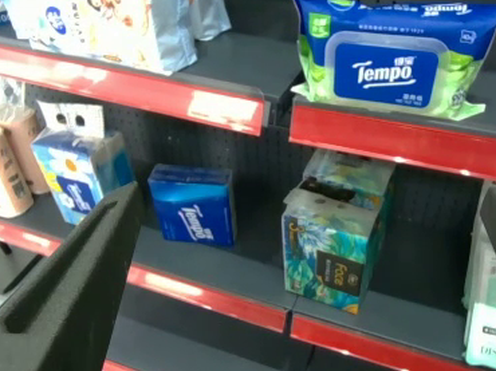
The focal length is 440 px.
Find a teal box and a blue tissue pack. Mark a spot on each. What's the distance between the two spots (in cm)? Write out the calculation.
Teal box: at (85, 164), depth ≈ 77.8 cm
Blue tissue pack: at (192, 190), depth ≈ 77.4 cm
Gap in the image plane ≈ 19.9 cm
Depth gap = 77.8 - 77.4 = 0.4 cm
Total distance = sqrt(gap in the image plane^2 + depth gap^2) = sqrt(19.9^2 + 0.4^2) = 19.9 cm
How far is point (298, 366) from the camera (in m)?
1.072
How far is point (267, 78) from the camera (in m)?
0.497
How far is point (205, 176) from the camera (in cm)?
77.5
